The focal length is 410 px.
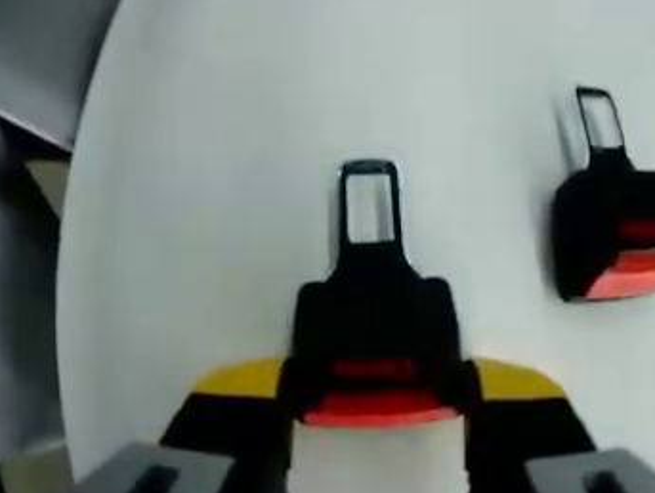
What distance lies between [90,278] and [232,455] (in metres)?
0.118

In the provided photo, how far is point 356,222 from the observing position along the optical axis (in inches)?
5.72

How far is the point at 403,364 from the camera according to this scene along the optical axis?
11.2 cm

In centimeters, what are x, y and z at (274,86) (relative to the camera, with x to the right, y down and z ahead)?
(-2.4, -6.7, 16.1)

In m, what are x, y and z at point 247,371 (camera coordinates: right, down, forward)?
(-0.021, 0.033, 0.100)

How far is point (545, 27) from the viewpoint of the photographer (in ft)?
0.511

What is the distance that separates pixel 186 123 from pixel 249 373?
0.114 meters

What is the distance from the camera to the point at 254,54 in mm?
167

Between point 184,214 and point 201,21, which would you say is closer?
point 184,214

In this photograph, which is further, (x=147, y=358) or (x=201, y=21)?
(x=201, y=21)

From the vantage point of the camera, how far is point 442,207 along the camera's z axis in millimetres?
143

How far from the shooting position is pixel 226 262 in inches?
5.78

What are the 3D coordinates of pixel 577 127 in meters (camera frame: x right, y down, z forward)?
(0.107, -0.048, 0.143)

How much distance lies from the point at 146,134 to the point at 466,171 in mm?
138

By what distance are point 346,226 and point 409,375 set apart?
58 mm

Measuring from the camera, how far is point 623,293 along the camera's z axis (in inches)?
4.32

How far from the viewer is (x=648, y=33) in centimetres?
15.0

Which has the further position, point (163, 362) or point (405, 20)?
point (405, 20)

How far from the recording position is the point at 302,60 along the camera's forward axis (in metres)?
0.163

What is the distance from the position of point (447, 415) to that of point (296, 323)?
5.4cm

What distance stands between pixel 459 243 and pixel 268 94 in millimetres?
99
